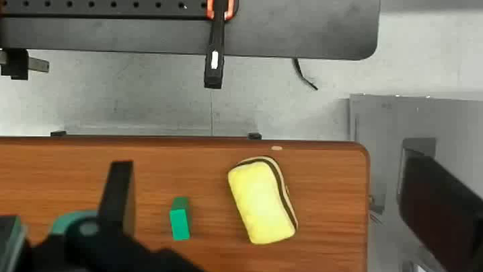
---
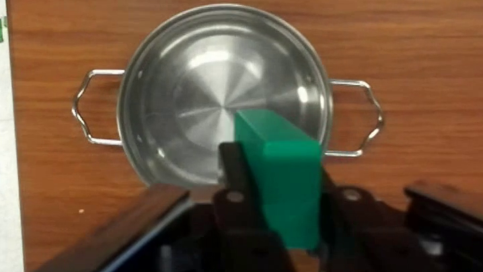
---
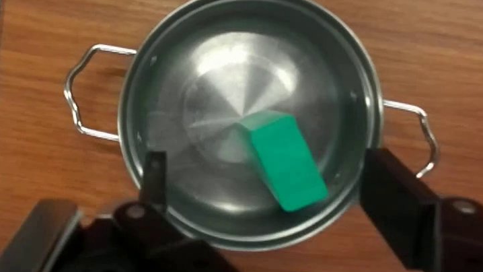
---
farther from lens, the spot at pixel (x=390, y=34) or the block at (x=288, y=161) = the spot at pixel (x=390, y=34)
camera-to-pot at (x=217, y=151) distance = 20.5 centimetres
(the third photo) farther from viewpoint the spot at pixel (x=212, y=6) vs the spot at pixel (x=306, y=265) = the spot at pixel (x=306, y=265)
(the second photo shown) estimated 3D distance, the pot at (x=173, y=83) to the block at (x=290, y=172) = 11.3 centimetres
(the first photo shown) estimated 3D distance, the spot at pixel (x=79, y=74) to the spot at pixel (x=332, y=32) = 85.9 centimetres
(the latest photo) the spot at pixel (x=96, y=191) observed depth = 20.6 centimetres
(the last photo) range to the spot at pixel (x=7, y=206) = 20.2 centimetres
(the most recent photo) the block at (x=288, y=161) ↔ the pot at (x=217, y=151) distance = 3.5 centimetres
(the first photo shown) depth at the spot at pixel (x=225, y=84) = 124.5 centimetres
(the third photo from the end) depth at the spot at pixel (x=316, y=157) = 51.6 centimetres
